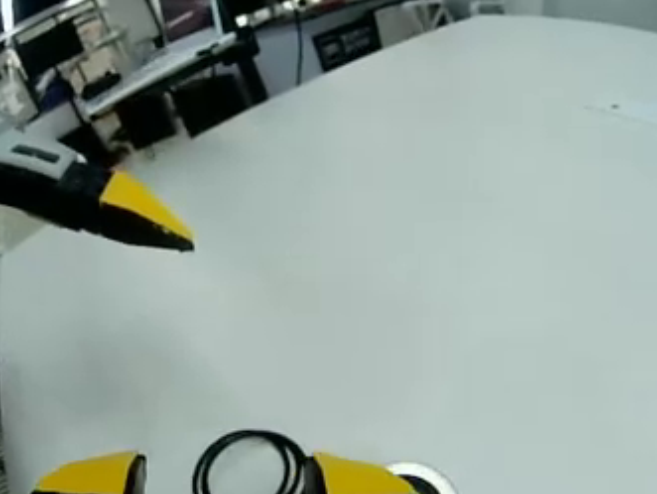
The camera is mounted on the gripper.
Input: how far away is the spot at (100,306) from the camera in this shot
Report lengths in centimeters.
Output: Close to 28.2 cm.
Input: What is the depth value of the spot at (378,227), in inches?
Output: Roughly 11.3 in from the viewpoint.
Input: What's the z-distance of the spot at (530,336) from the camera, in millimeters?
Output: The depth is 186 mm.
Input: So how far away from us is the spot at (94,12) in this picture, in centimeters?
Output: The spot at (94,12) sits about 341.3 cm away.
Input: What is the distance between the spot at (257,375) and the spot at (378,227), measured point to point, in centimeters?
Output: Close to 13.3 cm.
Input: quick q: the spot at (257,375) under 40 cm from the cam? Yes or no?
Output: yes
